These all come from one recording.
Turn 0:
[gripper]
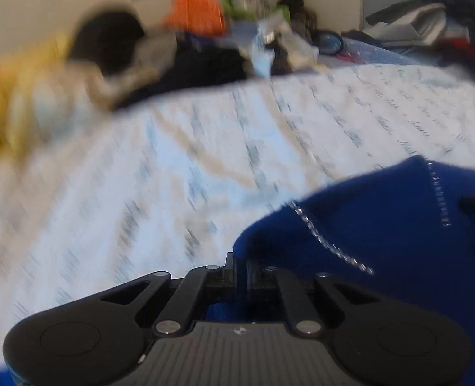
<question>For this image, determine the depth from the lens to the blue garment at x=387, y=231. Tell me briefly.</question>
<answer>It's about 0.176 m away.</answer>
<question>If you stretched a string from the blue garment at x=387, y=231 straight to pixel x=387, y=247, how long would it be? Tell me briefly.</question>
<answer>My estimate is 0.017 m.</answer>
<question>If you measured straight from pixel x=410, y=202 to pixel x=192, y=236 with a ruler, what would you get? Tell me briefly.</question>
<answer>About 0.212 m, straight-line.</answer>
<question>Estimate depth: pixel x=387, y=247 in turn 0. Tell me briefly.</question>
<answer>That's 0.166 m.</answer>
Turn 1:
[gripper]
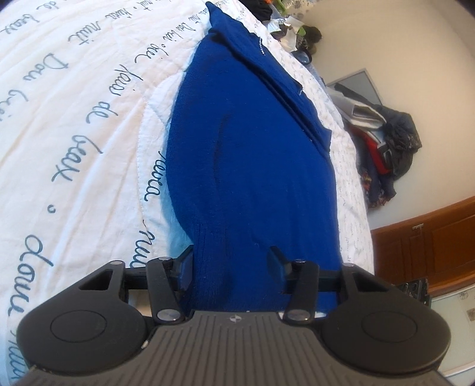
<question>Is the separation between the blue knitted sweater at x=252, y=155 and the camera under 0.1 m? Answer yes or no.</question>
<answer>no</answer>
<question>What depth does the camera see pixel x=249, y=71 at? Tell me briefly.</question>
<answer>Approximately 0.333 m.</answer>
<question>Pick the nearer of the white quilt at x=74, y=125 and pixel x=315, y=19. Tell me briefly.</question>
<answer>Looks like the white quilt at x=74, y=125.</answer>
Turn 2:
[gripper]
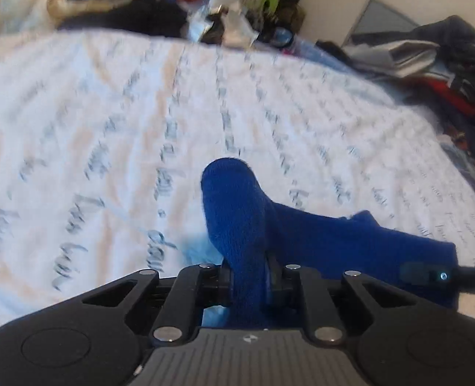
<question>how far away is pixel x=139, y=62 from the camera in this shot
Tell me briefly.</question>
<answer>It's 0.382 m away.</answer>
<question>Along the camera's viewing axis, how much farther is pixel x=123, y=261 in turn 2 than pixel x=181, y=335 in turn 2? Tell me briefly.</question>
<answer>Pixel x=123, y=261 in turn 2 is 0.115 m farther back.</answer>
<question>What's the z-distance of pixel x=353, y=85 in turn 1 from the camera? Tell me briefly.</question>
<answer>About 2.060 m.</answer>
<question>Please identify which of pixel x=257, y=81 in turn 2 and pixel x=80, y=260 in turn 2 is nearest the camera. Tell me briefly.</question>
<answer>The closer one is pixel x=80, y=260 in turn 2.</answer>
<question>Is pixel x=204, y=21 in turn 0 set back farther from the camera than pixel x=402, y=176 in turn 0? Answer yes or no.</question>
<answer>yes</answer>
